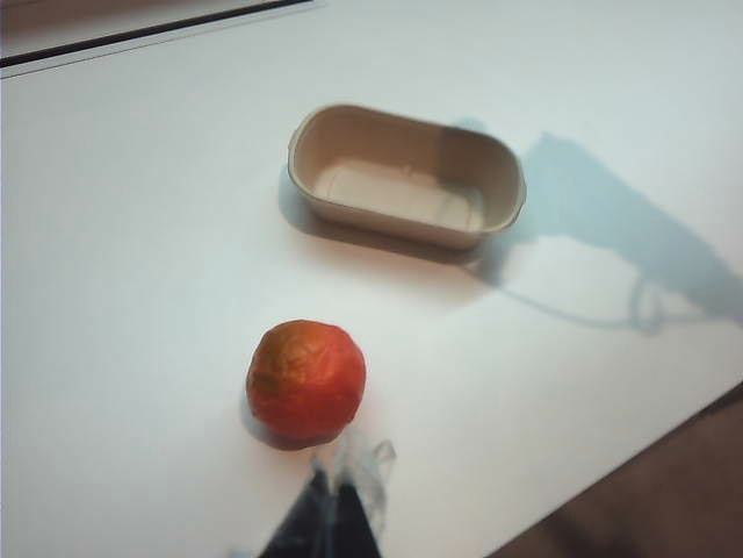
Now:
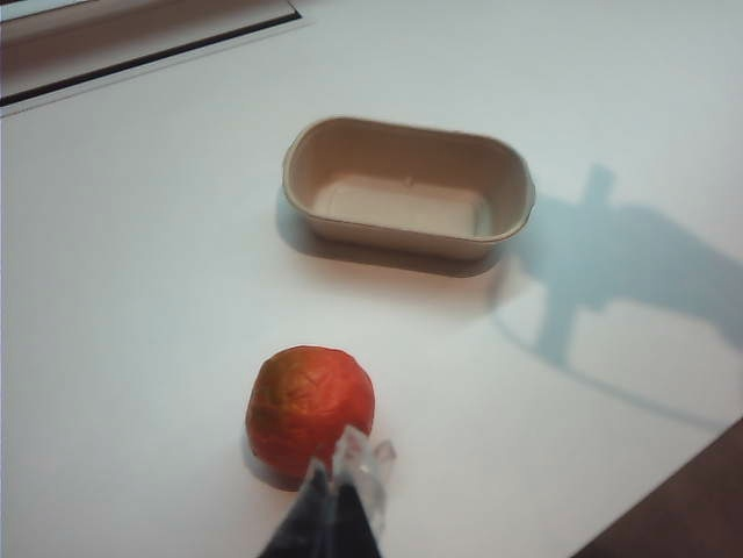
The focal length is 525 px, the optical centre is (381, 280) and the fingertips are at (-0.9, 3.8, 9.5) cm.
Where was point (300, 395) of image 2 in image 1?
[298, 365]
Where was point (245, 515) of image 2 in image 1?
[244, 471]
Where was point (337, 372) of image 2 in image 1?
[333, 346]
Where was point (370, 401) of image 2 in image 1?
[362, 374]
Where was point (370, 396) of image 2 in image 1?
[362, 370]
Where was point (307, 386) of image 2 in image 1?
[305, 357]
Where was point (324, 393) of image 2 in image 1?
[321, 364]
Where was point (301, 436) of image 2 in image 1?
[298, 401]
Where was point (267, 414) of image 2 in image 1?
[267, 379]
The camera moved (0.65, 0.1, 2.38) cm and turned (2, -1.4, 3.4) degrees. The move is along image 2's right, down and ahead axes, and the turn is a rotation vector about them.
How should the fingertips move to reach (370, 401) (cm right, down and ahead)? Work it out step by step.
Same point in image 1: (362, 374)
Lens distortion: small
With the camera's turn undone = (362, 374) rotated by (-2, 1.4, -3.4) degrees = (381, 394)
Parallax in x = 381 - 370 = 11 px
Pixels from centre = 381 - 381 = 0 px
Depth = (focal length * move right - pixels from centre * move ahead) / parallax = (525 * 0.65 - 0 * 2.38) / 11 = (341.25 - 0) / 11 = 341.25 / 11 = 31.0 cm
Right of the camera = (x - centre x) * depth / focal length = (370 - 381) * 31.0 / 525 = -0.6 cm
Down from the camera = (y - centre y) * depth / focal length = (401 - 280) * 31.0 / 525 = 7.1 cm
From the fingertips = (right, down, depth) - fingertips = (-0.6, 7.1, 31.0) - (-0.9, 3.8, 9.5) = (0.3, 3.3, 21.5) cm
Would the fingertips close on that exact spot? no
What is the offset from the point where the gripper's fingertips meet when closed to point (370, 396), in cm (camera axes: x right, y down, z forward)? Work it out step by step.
Same point in image 1: (362, 370)
Lens distortion: small
With the camera's turn undone = (362, 370) rotated by (-2, 1.4, -3.4) degrees = (381, 390)
Parallax in x = 381 - 370 = 11 px
Pixels from centre = 381 - 381 = 0 px
Depth = (focal length * move right - pixels from centre * move ahead) / parallax = (525 * 0.65 - 0 * 2.38) / 11 = (341.25 - 0) / 11 = 341.25 / 11 = 31.0 cm
Right of the camera = (x - centre x) * depth / focal length = (370 - 381) * 31.0 / 525 = -0.6 cm
Down from the camera = (y - centre y) * depth / focal length = (396 - 280) * 31.0 / 525 = 6.8 cm
From the fingertips = (right, down, depth) - fingertips = (-0.6, 6.8, 31.0) - (-0.9, 3.8, 9.5) = (0.3, 3.0, 21.5) cm
Would the fingertips close on that exact spot? no
